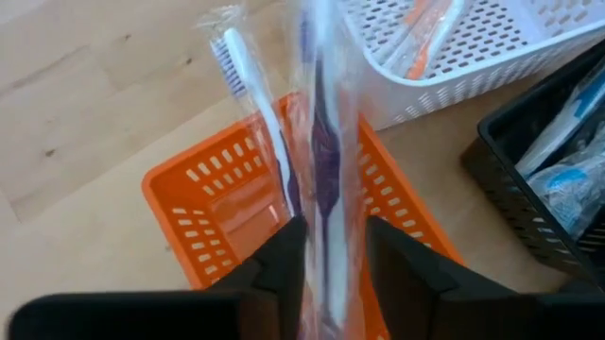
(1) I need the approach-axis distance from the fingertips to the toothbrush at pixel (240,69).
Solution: 5.6cm.
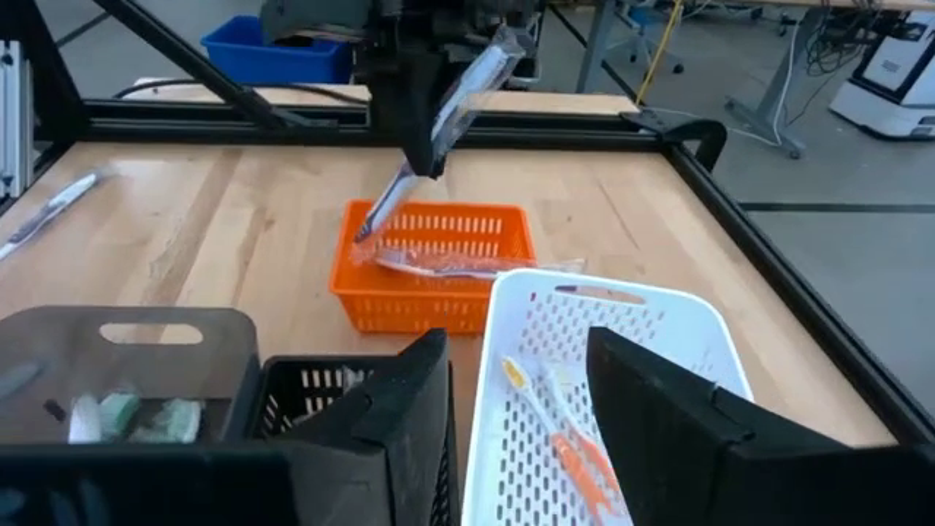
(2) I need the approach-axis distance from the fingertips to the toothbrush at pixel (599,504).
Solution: 11.9cm.
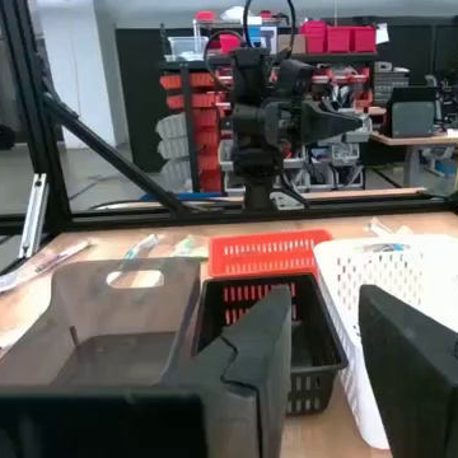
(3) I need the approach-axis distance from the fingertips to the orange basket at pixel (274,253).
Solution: 34.0cm.
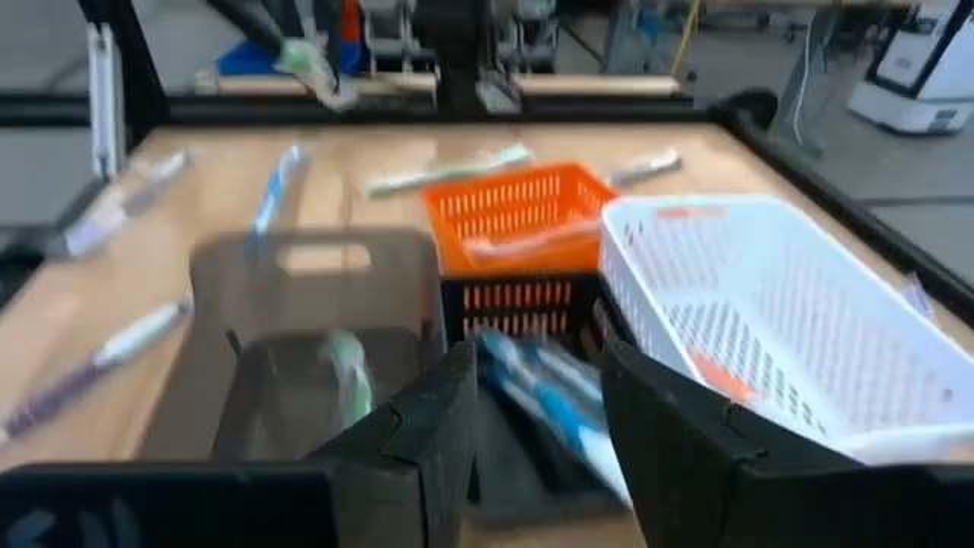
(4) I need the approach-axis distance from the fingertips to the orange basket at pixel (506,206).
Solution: 32.9cm.
